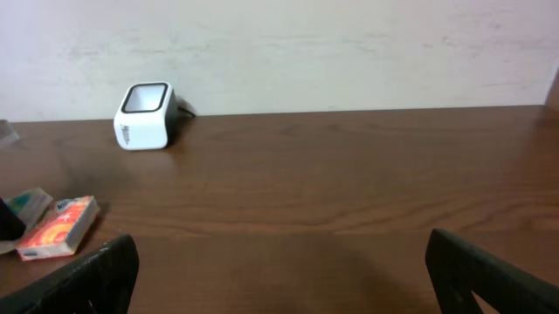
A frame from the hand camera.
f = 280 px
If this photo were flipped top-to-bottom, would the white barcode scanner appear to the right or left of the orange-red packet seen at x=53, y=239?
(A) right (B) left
(A)
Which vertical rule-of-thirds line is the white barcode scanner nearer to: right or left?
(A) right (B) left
(B)
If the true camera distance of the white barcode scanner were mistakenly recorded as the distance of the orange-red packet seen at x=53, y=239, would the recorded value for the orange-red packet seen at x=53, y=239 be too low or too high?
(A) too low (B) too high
(B)
